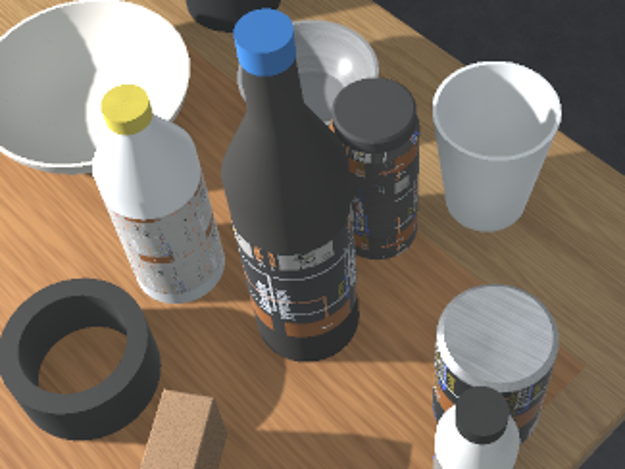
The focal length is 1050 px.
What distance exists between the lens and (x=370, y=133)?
680mm

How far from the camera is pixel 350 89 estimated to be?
70.1 cm

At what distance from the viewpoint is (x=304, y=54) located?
901 millimetres

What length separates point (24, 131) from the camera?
2.884 feet

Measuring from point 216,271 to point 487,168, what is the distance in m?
0.217

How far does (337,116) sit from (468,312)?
15.4 cm

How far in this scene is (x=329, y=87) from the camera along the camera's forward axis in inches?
35.10

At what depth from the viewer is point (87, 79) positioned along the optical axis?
91.5 cm

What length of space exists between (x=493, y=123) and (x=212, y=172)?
228 mm

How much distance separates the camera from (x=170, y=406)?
0.678 m

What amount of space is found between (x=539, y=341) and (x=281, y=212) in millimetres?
176

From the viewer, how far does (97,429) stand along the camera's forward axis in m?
0.726

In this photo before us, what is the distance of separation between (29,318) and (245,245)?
0.189 m

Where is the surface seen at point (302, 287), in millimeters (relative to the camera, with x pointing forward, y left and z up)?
(668, 6, -33)

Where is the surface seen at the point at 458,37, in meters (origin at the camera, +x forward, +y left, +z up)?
(2.084, -0.289, 0.390)

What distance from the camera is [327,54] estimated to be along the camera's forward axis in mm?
898

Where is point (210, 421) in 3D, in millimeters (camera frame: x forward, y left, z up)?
(679, 66, -121)

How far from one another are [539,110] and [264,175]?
0.867 ft
